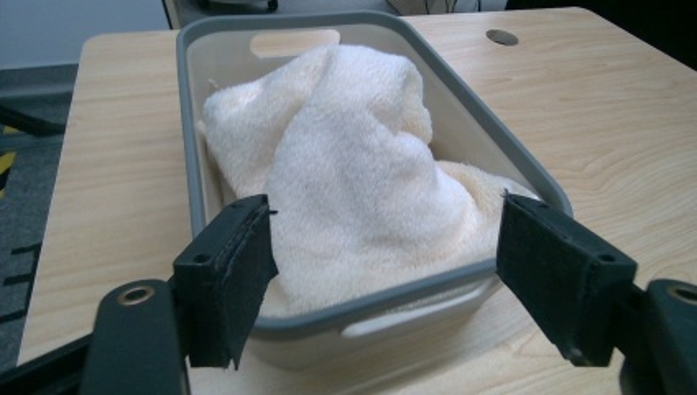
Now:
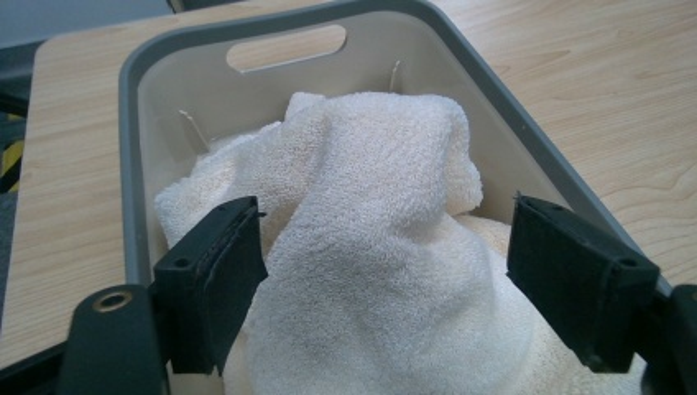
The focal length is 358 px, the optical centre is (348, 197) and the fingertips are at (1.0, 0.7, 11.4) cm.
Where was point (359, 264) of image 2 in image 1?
[345, 129]
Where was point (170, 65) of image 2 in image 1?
[209, 41]
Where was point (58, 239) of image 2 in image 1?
[97, 169]
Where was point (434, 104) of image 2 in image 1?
[398, 57]
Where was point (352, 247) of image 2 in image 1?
[342, 117]
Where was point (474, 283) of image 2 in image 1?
[420, 160]
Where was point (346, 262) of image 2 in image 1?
[337, 128]
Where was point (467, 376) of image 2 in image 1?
[415, 222]
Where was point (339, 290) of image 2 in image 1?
[332, 149]
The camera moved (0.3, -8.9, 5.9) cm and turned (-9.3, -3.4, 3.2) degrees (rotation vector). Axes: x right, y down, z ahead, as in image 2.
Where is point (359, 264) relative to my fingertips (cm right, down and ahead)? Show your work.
Same point in image 1: (345, 129)
Lens distortion: small
With the camera's turn undone = (345, 129) rotated by (9.3, 3.4, -3.2) degrees = (361, 66)
Parallax in y = 66 − 264 = -198 px
Pixels from centre = 66 − 197 = -131 px
Depth = (focal length × move down − pixels from centre × move ahead) / parallax = (358 × (-8.9) − (-131) × 5.9) / (-198) = (-3186.2 − (-772.9)) / (-198) = -2413.3 / (-198) = 12.2 cm
Right of the camera = (x − centre x) × depth / focal length = (359 − 348) × 12.2 / 358 = 0.4 cm
Down from the camera = (y − centre y) × depth / focal length = (264 − 197) × 12.2 / 358 = 2.3 cm
Offset = (right, down, depth) − fingertips = (0.4, 2.3, 12.2) − (1.0, 0.7, 11.4) = (-0.6, 1.6, 0.8) cm
Would closing now pinch that exact spot? maybe
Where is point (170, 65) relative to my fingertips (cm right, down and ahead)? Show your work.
Same point in image 1: (209, 41)
Lens distortion: small
With the camera's turn undone = (209, 41) rotated by (9.3, 3.4, -3.2) degrees = (211, -21)
Parallax in y = -21 − 65 = -86 px
Pixels from centre = -21 − 197 = -218 px
Depth = (focal length × move down − pixels from centre × move ahead) / parallax = (358 × (-8.9) − (-218) × 5.9) / (-86) = (-3186.2 − (-1286.2)) / (-86) = -1900 / (-86) = 22.1 cm
Right of the camera ≈ -11.1 cm
Down from the camera ≈ -8.3 cm
Offset = (right, down, depth) − fingertips = (-11.1, -8.3, 22.1) − (1.0, 0.7, 11.4) = (-12.1, -9.0, 10.7) cm
Would closing now pinch that exact spot? no
